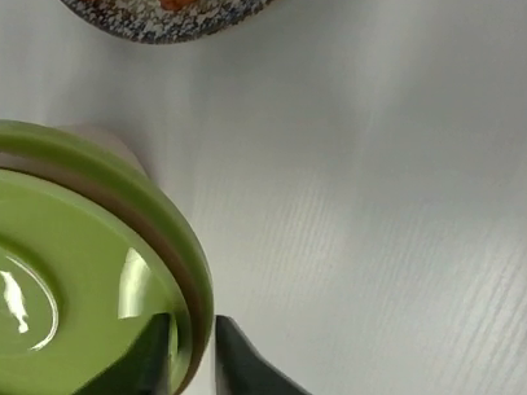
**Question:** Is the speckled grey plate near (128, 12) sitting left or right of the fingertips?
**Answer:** left

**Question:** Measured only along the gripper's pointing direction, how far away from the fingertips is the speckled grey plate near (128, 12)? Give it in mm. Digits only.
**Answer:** 210

